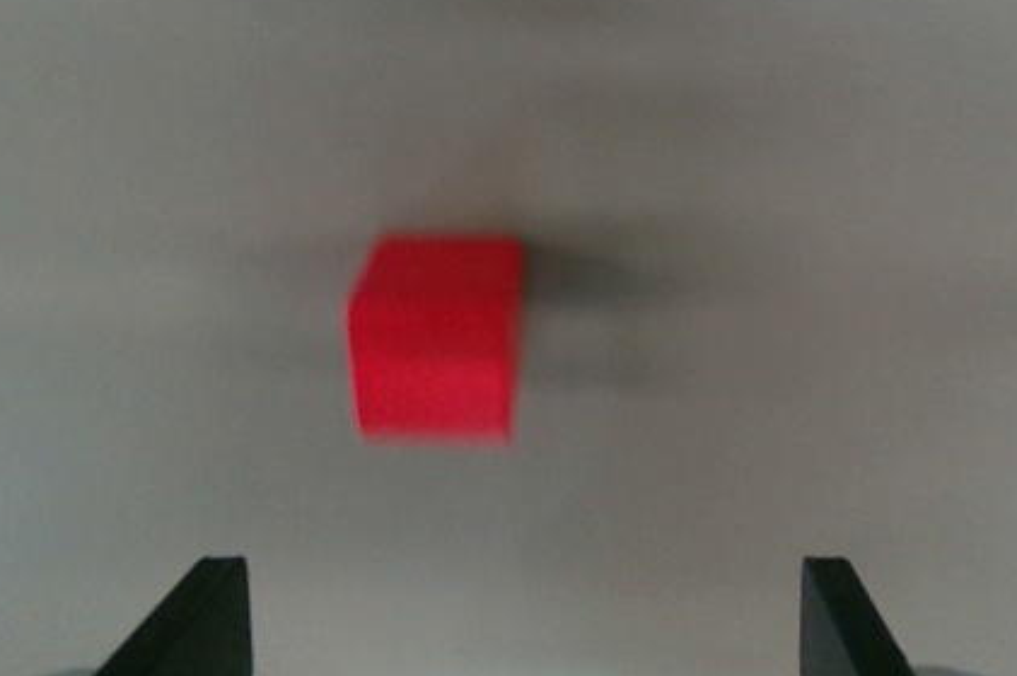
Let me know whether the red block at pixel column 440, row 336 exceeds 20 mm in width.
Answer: yes
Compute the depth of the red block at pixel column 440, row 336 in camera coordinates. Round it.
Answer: 11 in
